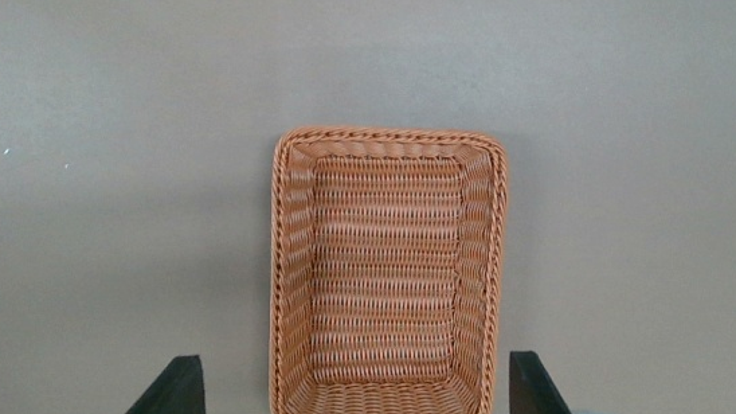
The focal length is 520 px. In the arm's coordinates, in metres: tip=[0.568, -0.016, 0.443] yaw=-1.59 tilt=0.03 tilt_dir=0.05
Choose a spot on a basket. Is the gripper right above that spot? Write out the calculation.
Basket: at (390, 217)
Where the gripper would land: (379, 191)
Gap right in the image ≈ 0.012 m
Gap up in the image ≈ -0.030 m
Image right, in the arm's axes = (cos(yaw), sin(yaw)) = (cos(-1.59), sin(-1.59)) = (-0.019, -1.000)
Image up, in the arm's axes = (-sin(yaw), cos(yaw)) = (1.000, -0.019)
Move = gap right · image right + gap up · image up = 0.012 · (-0.019, -1.000) + (-0.030) · (1.000, -0.019) = (-0.030, -0.011) m
New position = tip + move = (0.568, -0.016) + (-0.030, -0.011) = (0.538, -0.027) m
Distance to move = √((-0.030)² + (-0.011)²) = 0.032 m
Lined up (within 0.02 m)? 0.032 ≥ 0.02, so no
